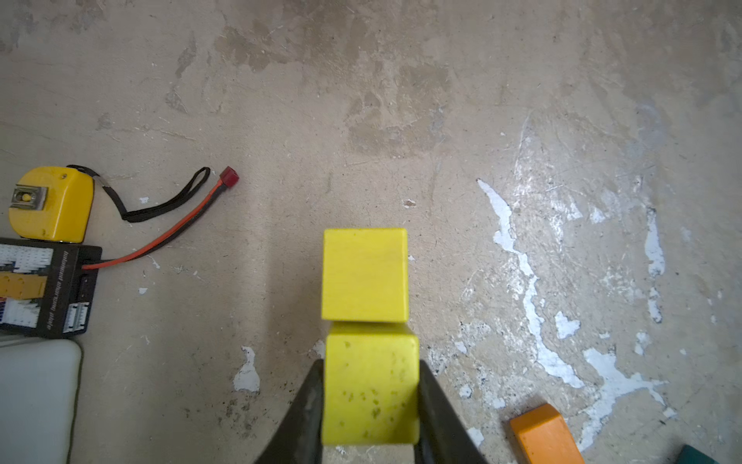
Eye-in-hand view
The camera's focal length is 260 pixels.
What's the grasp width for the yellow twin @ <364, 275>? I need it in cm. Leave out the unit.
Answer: 2.9
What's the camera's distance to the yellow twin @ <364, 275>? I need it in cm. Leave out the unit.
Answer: 8.9
